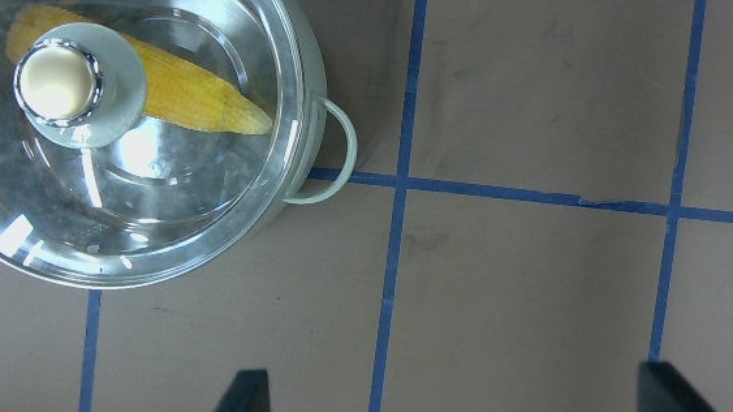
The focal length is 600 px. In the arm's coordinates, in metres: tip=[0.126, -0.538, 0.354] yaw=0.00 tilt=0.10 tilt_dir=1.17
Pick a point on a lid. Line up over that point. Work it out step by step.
Lid: pixel (181, 183)
Spot straight below the gripper: (403, 223)
Offset right in the picture ~ -0.161 m
Offset up in the picture ~ 0.042 m
Picture right, in the arm's axes = (cos(yaw), sin(yaw)) = (cos(0.00), sin(0.00)) = (1.000, 0.000)
Picture up, in the arm's axes = (-sin(yaw), cos(yaw)) = (0.000, 1.000)
Move = offset right * picture right + offset up * picture up = -0.161 * (1.000, 0.000) + 0.042 * (0.000, 1.000) = (-0.161, 0.042) m
New position = tip + move = (0.126, -0.538) + (-0.161, 0.042) = (-0.035, -0.496) m
Distance to move = sqrt((-0.161)**2 + 0.042**2) = 0.166 m
Lined up to begin with (within 0.02 m)? 0.166 >= 0.02, so no
